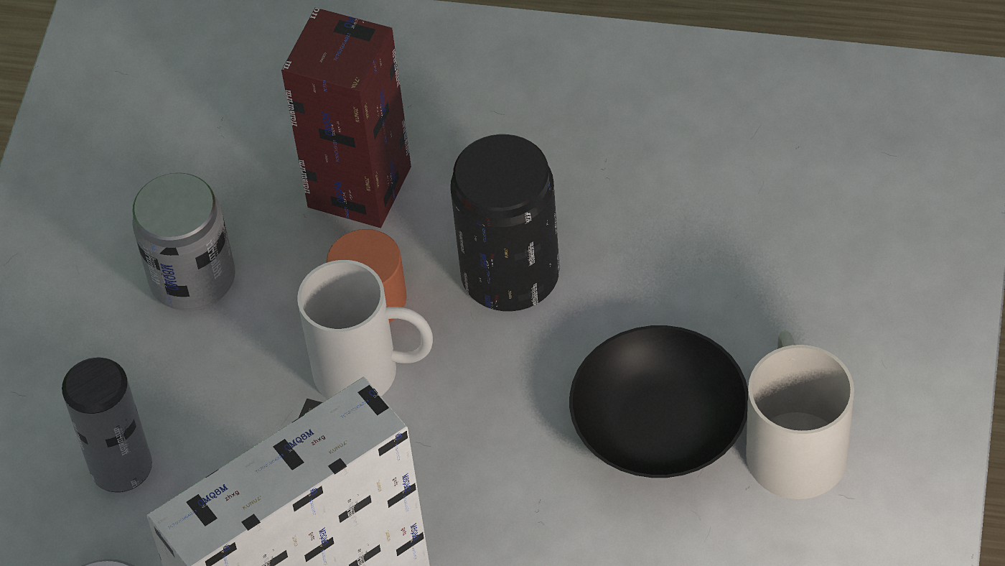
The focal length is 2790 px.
### From the camera, how far is the jar at <183, 241>? In m, please.
2.35 m

### Next, the distance between the can at <107, 424> and the jar at <183, 241>. In m, please.
0.19 m

### Distance of the can at <107, 424> from the lens? In m, please.
2.25 m

### Range to the mug at <800, 404>? In m, please.
2.33 m

### Tell me whether point <325, 435> is closer to the camera than point <710, 488>. Reply YES or NO.
YES

